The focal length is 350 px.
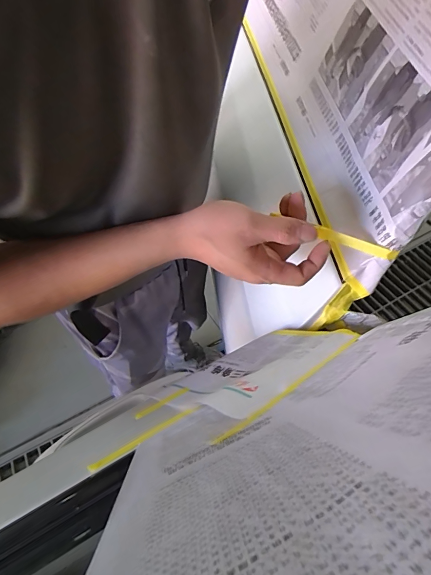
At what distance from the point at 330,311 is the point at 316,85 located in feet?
0.961

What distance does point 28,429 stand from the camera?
4.027 ft

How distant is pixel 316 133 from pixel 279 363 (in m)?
0.300

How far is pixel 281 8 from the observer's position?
21.22 inches

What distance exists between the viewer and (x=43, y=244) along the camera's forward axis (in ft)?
1.173

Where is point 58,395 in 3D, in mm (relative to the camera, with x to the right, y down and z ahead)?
(-617, 425, 1381)

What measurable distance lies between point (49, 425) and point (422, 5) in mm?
1465

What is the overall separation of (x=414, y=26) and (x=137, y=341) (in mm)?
530

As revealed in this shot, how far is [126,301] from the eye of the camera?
0.563m

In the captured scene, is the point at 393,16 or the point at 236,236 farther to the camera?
the point at 393,16

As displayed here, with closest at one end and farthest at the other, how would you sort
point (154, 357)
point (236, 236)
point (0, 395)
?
point (236, 236) < point (154, 357) < point (0, 395)

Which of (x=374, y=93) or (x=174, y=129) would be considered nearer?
(x=174, y=129)

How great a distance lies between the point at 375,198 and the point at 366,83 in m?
0.125

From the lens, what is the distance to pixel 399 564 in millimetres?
64

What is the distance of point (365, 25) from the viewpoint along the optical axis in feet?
1.210

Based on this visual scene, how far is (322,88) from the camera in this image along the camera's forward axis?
437 mm

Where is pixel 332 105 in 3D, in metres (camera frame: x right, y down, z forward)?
(0.139, -0.217, 0.419)

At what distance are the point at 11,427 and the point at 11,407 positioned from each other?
0.076 metres

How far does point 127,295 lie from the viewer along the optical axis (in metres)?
0.563

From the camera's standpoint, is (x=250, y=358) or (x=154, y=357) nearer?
(x=250, y=358)

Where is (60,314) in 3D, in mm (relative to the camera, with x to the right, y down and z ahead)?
(-241, 42, 546)

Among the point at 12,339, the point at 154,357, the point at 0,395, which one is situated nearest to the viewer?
the point at 154,357

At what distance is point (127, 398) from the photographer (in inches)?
17.89
